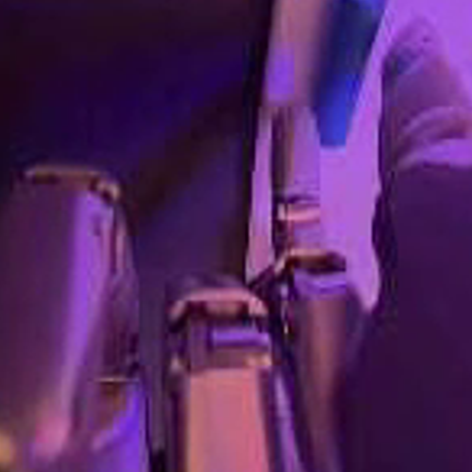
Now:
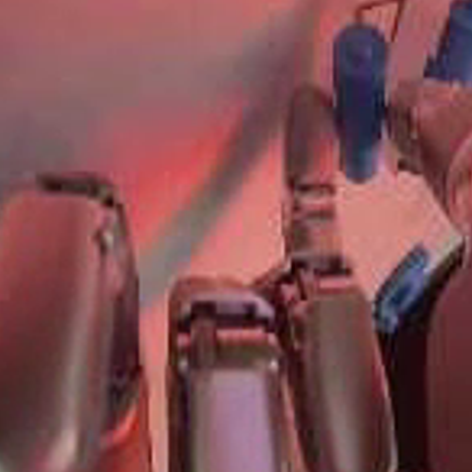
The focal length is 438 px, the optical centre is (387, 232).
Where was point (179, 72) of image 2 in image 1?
out of view
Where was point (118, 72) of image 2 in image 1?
out of view
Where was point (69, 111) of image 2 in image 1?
out of view
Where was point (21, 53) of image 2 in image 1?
out of view
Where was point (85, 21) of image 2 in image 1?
out of view
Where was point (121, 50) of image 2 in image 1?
out of view
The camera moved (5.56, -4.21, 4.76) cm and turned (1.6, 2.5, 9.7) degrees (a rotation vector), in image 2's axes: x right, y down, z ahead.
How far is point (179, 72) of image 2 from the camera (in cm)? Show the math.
In image 1: out of view, so can't triangulate
Depth by eye ≈ 9.5 cm
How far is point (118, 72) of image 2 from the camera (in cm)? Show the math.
In image 1: out of view, so can't triangulate
Depth by eye ≈ 8.2 cm
